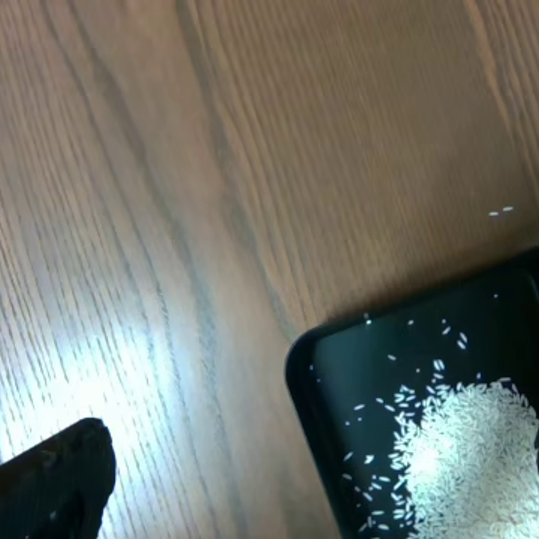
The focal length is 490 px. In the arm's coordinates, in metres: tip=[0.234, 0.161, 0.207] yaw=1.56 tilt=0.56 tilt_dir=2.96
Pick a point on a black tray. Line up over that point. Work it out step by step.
Black tray: at (520, 307)
Going straight down, the gripper lands at: (285, 356)
Error right in the image ~ 0.155 m
Error up in the image ~ 0.032 m
Image right, in the arm's axes = (cos(yaw), sin(yaw)) = (cos(1.56), sin(1.56)) = (0.011, 1.000)
Image up, in the arm's axes = (-sin(yaw), cos(yaw)) = (-1.000, 0.011)
Move = error right * image right + error up * image up = 0.155 * (0.011, 1.000) + 0.032 * (-1.000, 0.011) = (-0.030, 0.155) m
Goal = tip + move = (0.234, 0.161) + (-0.030, 0.155) = (0.204, 0.316) m
Distance to move = sqrt((-0.030)**2 + 0.155**2) = 0.158 m
Lined up before the move (within 0.02 m)? 0.158 >= 0.02, so no
